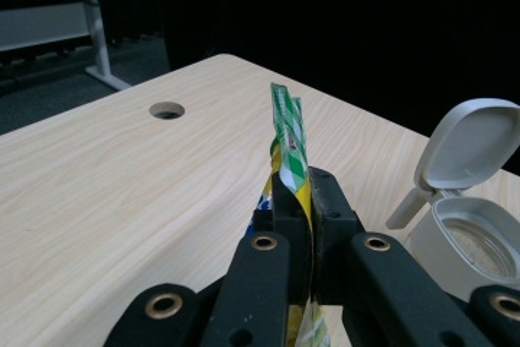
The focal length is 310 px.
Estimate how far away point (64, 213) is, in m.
0.296
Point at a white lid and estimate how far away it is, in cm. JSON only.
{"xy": [478, 135], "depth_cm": 23.3}
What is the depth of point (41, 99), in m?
1.552
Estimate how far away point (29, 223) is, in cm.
28.2
